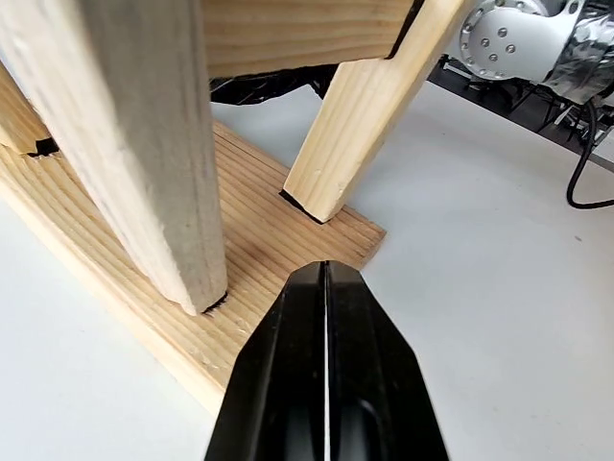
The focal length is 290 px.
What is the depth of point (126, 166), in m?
0.062
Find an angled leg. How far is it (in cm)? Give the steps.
Pixel: (371, 91)
Opposite edges: (337, 72), (400, 114)
Span in pixels = sqrt((400 - 337)**2 + (114 - 72)**2) = 76 px
Actual span ~ 3.8 cm
Depth = focal length * actual span / span in pixels = 290 * 3.8 / 76 = 14.5 cm
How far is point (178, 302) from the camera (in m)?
0.129
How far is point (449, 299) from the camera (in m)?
0.195
